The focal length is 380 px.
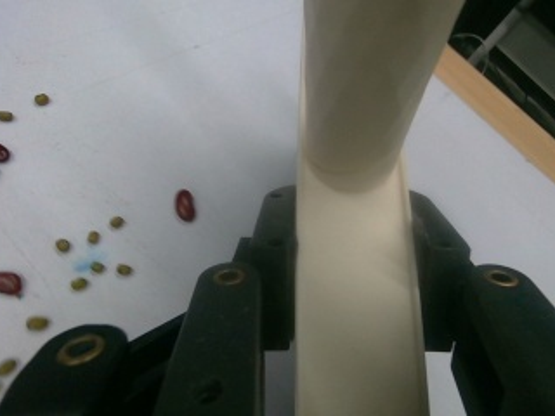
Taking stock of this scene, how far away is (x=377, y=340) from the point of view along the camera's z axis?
75 mm

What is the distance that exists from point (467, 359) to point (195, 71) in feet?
0.648

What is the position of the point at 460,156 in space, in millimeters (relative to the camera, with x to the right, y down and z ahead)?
(126, -35, 248)

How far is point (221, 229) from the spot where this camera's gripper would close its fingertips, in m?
0.076

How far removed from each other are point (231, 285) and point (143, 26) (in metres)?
0.200

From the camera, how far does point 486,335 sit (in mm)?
58

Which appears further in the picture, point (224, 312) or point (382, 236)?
point (382, 236)

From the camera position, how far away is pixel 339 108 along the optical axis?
8.0 centimetres

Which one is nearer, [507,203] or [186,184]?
[186,184]

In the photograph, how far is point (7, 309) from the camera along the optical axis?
13.6cm

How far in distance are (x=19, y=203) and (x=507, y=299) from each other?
0.167 m

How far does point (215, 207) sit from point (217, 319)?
0.118 m

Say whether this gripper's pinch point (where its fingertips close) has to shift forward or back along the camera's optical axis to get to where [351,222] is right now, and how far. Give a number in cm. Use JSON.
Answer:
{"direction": "back", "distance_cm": 2.1}

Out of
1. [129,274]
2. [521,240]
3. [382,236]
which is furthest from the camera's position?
[521,240]

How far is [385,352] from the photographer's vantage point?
0.243ft

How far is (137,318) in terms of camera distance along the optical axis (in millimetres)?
145

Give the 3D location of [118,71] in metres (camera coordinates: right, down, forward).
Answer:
(-0.080, -0.069, 0.199)

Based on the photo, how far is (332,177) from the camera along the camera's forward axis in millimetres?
96

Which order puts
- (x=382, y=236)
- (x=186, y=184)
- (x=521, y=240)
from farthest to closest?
(x=521, y=240), (x=186, y=184), (x=382, y=236)

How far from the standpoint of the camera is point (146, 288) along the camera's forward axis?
15.1 cm

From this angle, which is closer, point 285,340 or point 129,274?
point 285,340

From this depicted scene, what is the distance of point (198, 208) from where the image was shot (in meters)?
0.174

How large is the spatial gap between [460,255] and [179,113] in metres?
0.161

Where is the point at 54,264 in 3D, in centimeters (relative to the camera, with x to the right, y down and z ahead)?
(-8.2, 2.1, 14.7)

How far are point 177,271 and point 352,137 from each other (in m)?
0.102

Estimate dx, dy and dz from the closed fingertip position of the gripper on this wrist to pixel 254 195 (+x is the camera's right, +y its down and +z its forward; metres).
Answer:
(-0.031, -0.013, 0.075)

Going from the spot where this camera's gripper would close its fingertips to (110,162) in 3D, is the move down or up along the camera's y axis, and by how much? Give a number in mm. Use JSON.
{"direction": "up", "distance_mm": 27}
